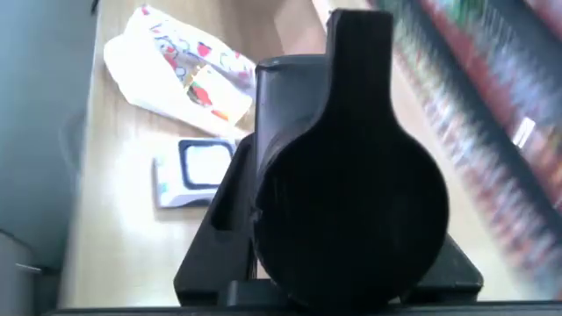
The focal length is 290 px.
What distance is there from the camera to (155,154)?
0.463m

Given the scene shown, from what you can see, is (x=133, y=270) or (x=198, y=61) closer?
(x=133, y=270)

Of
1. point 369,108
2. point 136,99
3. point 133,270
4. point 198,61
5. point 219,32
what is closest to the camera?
point 369,108

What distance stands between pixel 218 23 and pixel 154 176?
0.496m

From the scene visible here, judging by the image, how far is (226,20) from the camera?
2.583 ft

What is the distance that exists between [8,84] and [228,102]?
3.455 ft

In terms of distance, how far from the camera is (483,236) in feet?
1.375

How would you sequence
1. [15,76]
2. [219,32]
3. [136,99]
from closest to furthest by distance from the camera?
[136,99]
[219,32]
[15,76]

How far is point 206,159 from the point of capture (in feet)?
1.455

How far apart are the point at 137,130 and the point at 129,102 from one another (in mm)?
50

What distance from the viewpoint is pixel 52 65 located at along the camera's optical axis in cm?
117.6

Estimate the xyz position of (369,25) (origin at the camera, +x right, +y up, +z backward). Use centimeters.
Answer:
(1.6, 2.3, -5.1)

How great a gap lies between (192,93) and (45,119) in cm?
88.8

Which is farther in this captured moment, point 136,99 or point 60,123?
point 60,123

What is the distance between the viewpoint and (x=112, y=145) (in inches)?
16.98

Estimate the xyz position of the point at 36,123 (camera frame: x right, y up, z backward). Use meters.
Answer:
(-0.901, 0.119, -1.039)

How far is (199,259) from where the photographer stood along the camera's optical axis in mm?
75

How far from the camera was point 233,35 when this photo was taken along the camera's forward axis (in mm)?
768

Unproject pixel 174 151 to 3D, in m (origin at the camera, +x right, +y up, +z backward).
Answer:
(-0.159, 0.006, -0.423)

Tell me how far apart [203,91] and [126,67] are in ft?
0.433

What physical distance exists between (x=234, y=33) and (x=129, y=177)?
51.6 centimetres

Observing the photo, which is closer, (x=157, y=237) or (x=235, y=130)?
(x=157, y=237)

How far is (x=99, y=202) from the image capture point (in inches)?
15.08
